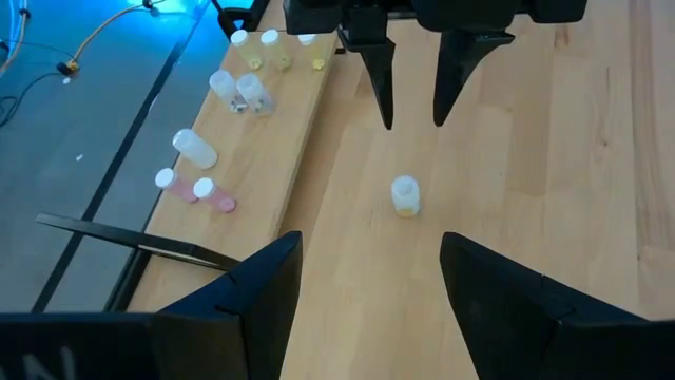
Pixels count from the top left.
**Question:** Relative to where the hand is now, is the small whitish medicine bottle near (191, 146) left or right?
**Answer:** left

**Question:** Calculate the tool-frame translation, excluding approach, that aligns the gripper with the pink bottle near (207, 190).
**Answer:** left: 6.8 inches, down: 3.2 inches

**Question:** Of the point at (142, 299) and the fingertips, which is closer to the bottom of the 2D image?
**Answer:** the point at (142, 299)

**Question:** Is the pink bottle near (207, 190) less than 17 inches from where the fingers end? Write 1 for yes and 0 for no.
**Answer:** 1

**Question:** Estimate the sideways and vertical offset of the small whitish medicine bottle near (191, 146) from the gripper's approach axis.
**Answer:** left: 8.4 inches, down: 1.6 inches

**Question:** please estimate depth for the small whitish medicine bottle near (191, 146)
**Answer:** 18.1 inches

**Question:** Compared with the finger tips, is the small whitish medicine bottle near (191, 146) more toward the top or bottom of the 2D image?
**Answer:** top

